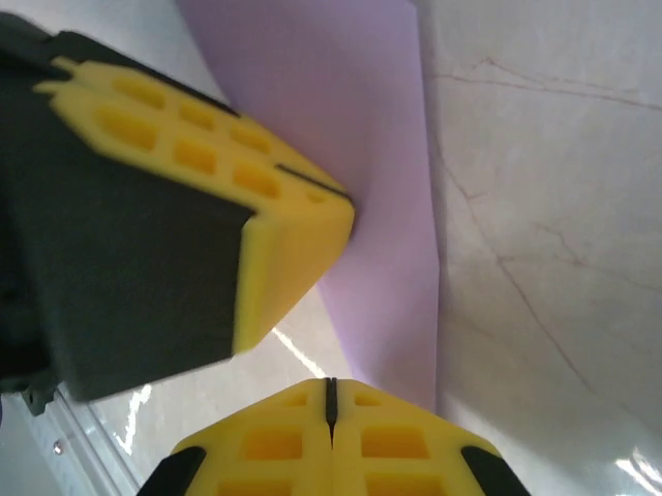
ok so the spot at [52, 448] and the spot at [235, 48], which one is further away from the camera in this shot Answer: spot at [52, 448]
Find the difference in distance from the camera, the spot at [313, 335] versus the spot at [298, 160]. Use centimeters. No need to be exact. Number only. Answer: 2
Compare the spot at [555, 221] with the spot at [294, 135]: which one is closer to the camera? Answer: spot at [555, 221]
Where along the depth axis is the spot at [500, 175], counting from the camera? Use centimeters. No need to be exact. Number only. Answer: 8
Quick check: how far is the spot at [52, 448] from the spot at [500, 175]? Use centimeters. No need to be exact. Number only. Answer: 36
